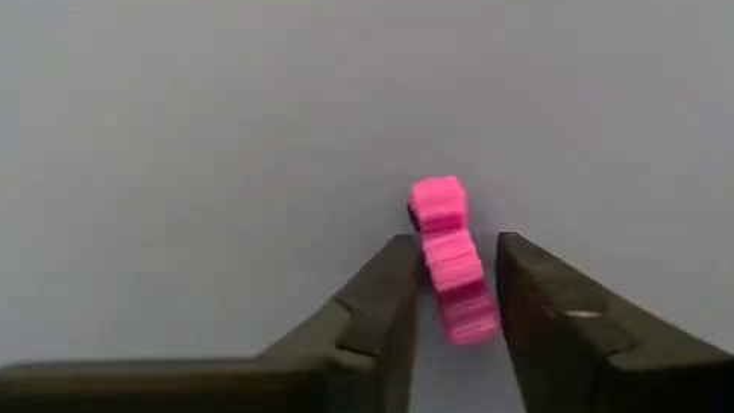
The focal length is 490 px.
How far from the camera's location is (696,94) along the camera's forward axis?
0.111 meters

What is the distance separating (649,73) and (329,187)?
0.267ft

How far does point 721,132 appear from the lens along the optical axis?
0.110 meters

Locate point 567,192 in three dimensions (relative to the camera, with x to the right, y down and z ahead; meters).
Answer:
(0.046, -0.003, 0.111)

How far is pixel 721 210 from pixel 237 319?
113mm

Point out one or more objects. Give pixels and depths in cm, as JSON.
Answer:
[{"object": "blue table", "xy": [150, 59], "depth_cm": 12.0}]

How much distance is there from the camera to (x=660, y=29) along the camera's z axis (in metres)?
0.113

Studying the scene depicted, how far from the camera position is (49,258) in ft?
0.381

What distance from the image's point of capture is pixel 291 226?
0.373 ft

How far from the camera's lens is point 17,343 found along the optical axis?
0.114 meters

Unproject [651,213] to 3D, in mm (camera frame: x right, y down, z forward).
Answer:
(66, 2, 109)

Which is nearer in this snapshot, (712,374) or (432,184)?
(712,374)

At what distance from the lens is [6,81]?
121mm

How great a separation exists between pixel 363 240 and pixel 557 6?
0.242 ft

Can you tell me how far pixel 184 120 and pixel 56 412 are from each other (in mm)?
89

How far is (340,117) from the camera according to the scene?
11.6cm

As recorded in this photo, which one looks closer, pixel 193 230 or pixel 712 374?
pixel 712 374
